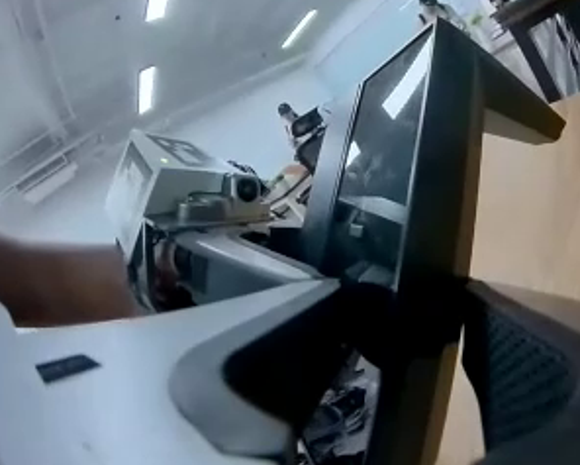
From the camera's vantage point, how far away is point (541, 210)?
314mm

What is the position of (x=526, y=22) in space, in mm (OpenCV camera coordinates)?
(510, -454, 400)

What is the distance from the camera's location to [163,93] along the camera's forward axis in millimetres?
5065

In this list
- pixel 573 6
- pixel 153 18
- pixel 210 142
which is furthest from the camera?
pixel 210 142

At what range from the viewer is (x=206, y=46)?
4.506 meters

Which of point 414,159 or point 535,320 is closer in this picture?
point 535,320

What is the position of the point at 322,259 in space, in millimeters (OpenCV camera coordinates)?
(14, 12, 136)

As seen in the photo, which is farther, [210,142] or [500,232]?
[210,142]

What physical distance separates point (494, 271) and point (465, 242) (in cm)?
30.4

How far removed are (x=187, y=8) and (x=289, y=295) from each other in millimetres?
4669

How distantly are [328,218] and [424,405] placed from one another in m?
0.085

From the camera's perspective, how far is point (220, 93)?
17.925 feet

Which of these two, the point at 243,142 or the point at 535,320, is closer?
the point at 535,320

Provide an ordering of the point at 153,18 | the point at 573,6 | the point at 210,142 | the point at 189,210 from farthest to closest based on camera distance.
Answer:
the point at 210,142 > the point at 153,18 > the point at 573,6 > the point at 189,210

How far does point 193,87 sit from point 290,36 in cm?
213.1

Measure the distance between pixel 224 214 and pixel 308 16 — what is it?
582.9 cm

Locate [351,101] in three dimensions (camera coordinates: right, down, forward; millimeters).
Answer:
(26, -60, 126)

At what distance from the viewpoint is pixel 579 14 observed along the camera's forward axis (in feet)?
1.005

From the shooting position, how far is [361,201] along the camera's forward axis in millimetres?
115

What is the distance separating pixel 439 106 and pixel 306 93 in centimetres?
628.6

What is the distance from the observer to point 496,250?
1.132 ft

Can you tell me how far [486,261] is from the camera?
1.139ft

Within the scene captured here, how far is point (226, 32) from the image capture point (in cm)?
436.2
